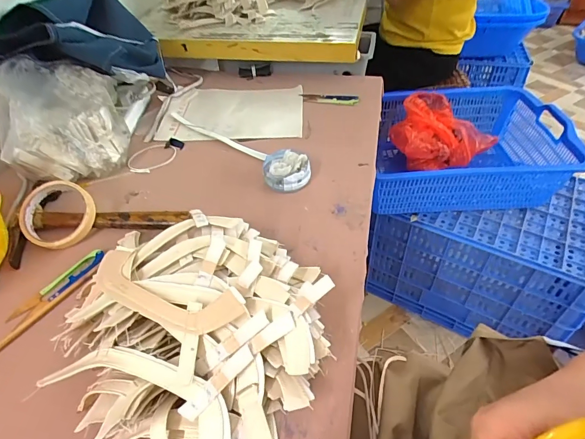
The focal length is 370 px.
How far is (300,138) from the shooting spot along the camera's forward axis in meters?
0.644

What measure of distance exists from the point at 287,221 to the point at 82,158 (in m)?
0.316

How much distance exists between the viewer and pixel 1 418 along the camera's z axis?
0.340 metres

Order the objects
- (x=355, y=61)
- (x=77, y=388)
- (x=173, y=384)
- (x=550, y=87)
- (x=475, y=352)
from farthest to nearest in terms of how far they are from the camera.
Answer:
1. (x=550, y=87)
2. (x=355, y=61)
3. (x=475, y=352)
4. (x=77, y=388)
5. (x=173, y=384)

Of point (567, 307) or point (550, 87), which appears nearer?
point (567, 307)

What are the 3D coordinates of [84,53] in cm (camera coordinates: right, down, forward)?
(-30.6, -24.5, 54.6)

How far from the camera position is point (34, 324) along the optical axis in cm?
40.2

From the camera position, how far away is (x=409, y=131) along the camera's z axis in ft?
3.209

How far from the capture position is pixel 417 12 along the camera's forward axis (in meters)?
0.953

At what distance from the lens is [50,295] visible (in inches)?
16.80

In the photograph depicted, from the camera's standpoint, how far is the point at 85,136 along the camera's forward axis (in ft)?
1.765

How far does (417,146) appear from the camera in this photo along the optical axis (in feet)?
3.069

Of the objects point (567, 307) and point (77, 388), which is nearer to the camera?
point (77, 388)

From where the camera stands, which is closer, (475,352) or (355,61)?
(475,352)

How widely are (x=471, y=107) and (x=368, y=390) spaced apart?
950mm

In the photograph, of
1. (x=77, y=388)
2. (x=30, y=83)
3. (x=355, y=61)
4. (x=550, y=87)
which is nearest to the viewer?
(x=77, y=388)

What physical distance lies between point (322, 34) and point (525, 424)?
733 mm

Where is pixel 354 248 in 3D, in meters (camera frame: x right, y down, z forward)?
(0.079, 0.036, 0.469)

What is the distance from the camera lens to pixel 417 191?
87.4 centimetres

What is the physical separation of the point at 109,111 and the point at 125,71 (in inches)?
4.31

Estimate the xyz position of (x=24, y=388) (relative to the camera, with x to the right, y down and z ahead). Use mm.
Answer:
(-260, 163, 358)

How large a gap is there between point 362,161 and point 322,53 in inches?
11.30

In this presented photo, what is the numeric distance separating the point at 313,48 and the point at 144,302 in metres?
0.606
